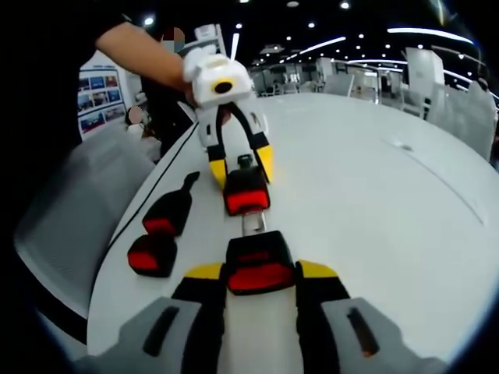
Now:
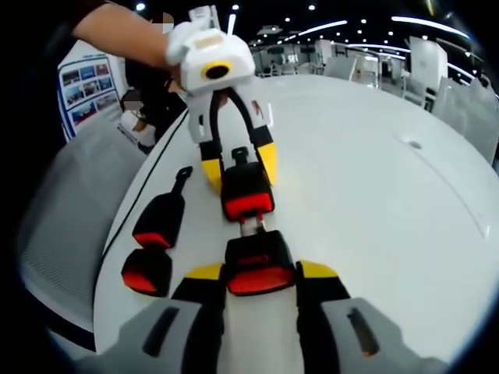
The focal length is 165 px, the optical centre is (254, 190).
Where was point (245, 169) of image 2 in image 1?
[247, 171]
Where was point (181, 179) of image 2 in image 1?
[189, 181]
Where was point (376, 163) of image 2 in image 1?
[368, 163]
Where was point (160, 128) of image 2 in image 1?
[166, 144]
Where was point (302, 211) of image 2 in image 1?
[298, 203]
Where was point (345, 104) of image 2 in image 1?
[341, 117]
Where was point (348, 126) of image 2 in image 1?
[343, 135]
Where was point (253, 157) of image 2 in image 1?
[254, 161]
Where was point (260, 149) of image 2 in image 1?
[258, 151]
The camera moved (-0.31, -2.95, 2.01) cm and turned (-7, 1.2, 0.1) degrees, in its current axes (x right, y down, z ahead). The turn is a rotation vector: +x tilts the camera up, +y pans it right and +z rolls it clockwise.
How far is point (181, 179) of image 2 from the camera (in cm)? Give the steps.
In image 1: (189, 181)
Lens distortion: too large to triangulate
Depth by eye ≈ 24.3 cm
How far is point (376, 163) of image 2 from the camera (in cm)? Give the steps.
In image 1: (368, 163)
Lens distortion: too large to triangulate
Depth by eye ≈ 19.7 cm
